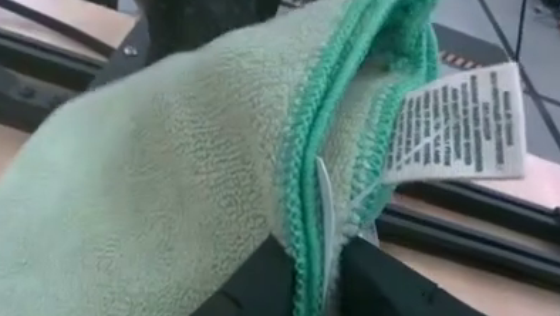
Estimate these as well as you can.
range to the white tag near (458, 121) (centimeters): 10
point (195, 265) depth (from camera) (centimeters): 11
depth at point (208, 199) (centimeters): 11
estimated depth of point (408, 93) (centimeters): 11
